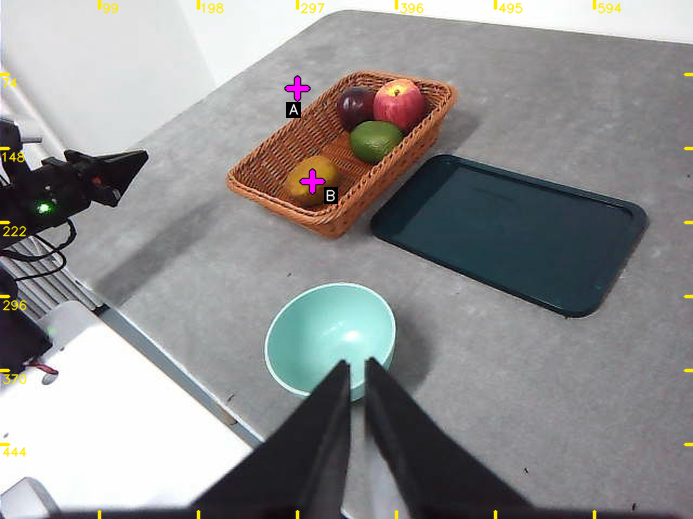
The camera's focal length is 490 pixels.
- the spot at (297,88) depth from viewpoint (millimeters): 880
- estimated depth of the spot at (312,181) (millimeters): 599
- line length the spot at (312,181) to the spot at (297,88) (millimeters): 356
